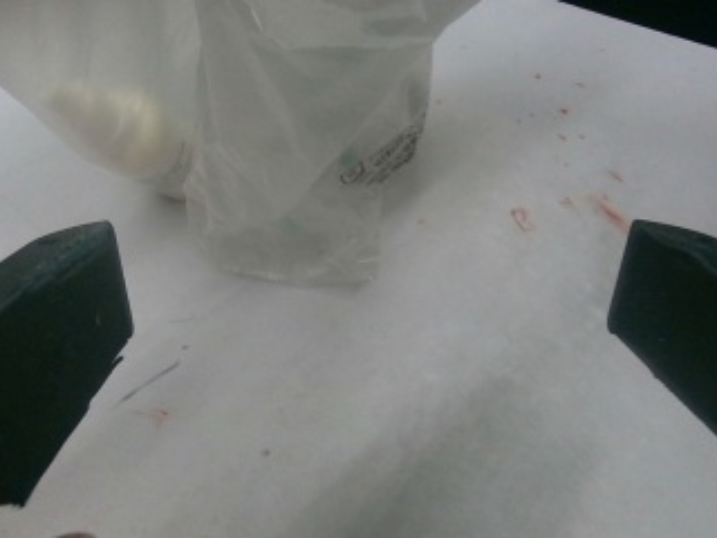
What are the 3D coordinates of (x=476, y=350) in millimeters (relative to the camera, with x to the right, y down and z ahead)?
(42, 29, 176)

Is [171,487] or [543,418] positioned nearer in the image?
[171,487]

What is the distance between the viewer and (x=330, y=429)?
15.4 centimetres

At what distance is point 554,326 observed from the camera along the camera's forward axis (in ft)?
0.605

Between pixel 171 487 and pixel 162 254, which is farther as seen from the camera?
pixel 162 254

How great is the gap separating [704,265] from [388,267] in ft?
0.423

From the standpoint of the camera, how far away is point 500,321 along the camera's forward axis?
0.604 feet

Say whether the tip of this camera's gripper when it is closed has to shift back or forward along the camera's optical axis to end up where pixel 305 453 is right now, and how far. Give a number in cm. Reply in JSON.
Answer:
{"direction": "forward", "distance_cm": 4.1}

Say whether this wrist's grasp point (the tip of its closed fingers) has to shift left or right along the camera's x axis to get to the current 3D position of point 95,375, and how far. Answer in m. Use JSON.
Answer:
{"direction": "left", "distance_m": 0.042}

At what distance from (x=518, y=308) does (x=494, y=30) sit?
0.751ft

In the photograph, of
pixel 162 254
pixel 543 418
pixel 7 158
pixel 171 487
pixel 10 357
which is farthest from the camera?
pixel 7 158

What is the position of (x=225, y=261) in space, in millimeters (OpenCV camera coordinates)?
(-53, -3, 191)

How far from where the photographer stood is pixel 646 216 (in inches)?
8.85

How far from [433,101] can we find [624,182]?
10.5 cm

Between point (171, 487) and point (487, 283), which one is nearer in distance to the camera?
point (171, 487)

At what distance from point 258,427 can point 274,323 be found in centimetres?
3.8

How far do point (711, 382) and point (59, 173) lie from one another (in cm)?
24.7

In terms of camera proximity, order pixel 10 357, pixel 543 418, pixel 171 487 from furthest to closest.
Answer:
pixel 543 418 → pixel 171 487 → pixel 10 357

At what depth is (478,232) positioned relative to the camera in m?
0.211

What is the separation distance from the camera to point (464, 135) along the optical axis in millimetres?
251

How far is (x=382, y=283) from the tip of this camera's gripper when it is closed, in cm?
8.3

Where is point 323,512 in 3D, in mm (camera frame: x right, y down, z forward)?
(-10, 70, 139)

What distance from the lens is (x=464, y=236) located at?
209 millimetres

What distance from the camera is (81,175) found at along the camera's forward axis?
0.218 metres

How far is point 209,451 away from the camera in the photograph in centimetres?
14.7

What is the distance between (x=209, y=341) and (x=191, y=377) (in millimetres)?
14

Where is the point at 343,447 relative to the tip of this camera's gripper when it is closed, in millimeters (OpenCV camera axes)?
(-6, 60, 43)
